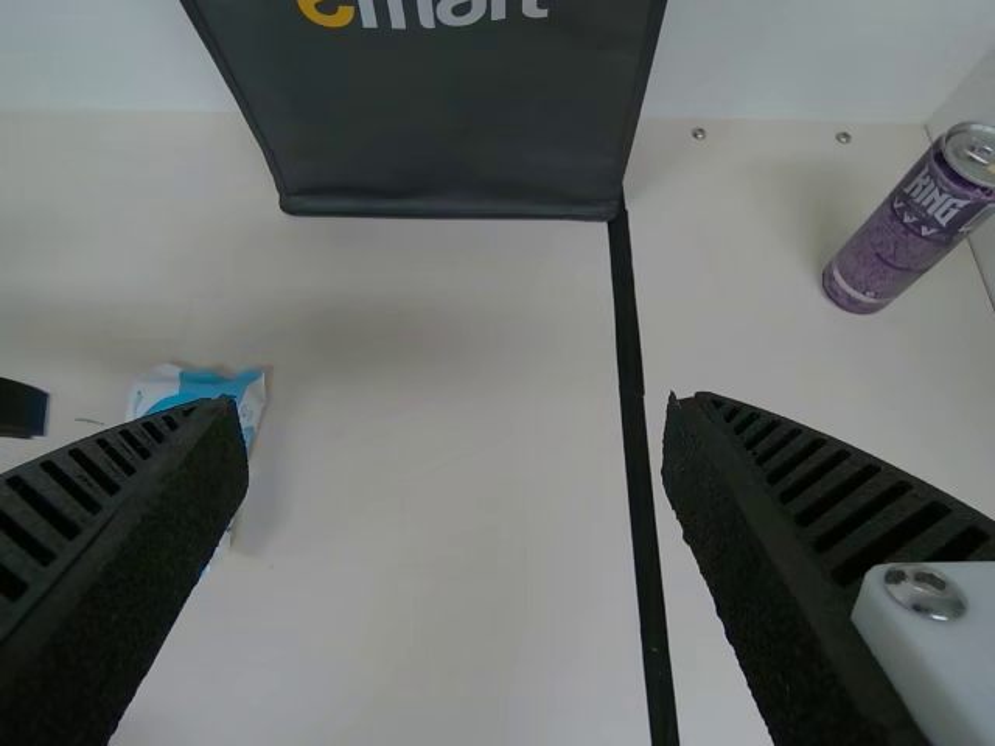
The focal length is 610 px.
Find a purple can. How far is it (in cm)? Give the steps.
Position in the image: (910, 226)
Edge pixels: (889, 193), (952, 248)
Size in the image = sqrt((952 - 889)^2 + (248 - 193)^2) = 84 px
Actual size: about 5.6 cm
Depth = focal length * actual size / size in the image = 610 * 5.6 / 84 = 40.7 cm
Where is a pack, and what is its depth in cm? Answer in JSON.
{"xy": [193, 386], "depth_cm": 45.1}
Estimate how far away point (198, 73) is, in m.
0.556
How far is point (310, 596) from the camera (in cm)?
40.3
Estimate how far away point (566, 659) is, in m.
0.389
